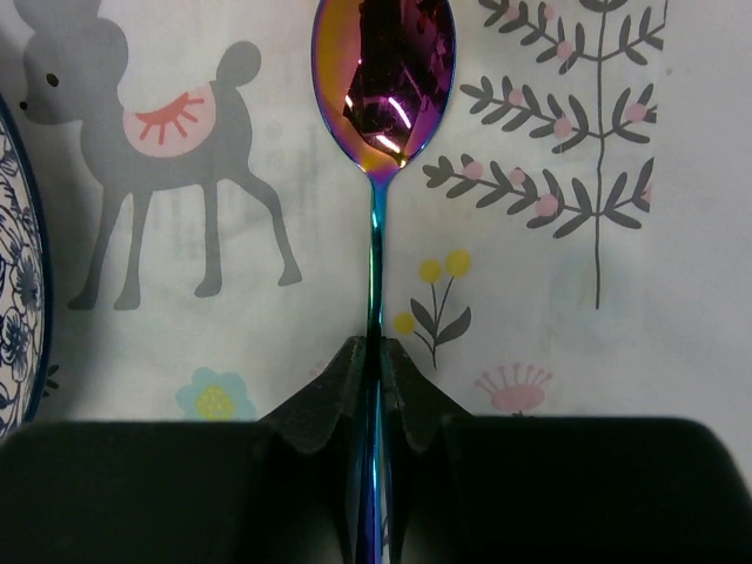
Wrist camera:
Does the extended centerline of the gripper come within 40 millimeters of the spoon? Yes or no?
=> No.
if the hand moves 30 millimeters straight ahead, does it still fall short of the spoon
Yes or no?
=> Yes.
